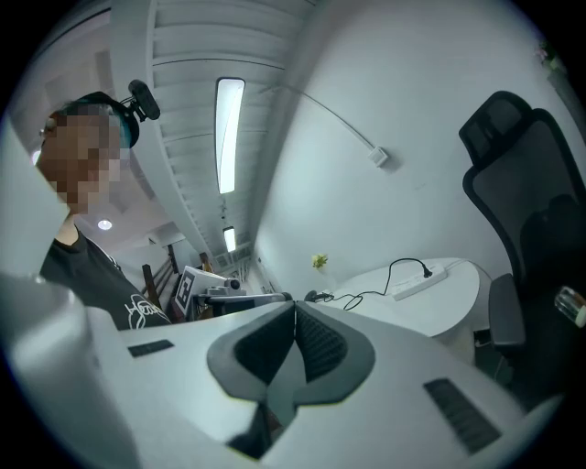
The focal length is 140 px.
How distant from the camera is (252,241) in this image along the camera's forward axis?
13.298ft

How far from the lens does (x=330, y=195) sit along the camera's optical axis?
1.108m

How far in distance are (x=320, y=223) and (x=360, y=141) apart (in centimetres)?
79.9

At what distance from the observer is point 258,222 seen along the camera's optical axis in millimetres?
2932

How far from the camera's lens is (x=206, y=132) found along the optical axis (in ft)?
3.896

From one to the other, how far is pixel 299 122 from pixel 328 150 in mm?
442

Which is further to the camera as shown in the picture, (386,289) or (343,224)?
(343,224)

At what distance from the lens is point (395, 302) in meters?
0.451

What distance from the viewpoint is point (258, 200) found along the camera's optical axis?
99.08 inches

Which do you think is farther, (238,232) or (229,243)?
(238,232)

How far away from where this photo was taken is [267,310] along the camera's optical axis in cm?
9.1

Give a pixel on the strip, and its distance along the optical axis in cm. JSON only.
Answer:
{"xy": [418, 282], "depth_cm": 40.8}

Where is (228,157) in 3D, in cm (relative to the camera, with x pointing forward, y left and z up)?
(122.2, 65.6, 77.9)

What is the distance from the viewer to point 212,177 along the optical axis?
5.833ft

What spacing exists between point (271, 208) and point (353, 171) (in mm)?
1512

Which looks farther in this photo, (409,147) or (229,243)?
(229,243)

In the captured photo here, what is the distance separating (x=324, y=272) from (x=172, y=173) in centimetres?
197.0

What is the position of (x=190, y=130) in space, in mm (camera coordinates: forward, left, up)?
(1065, 1091, 1104)
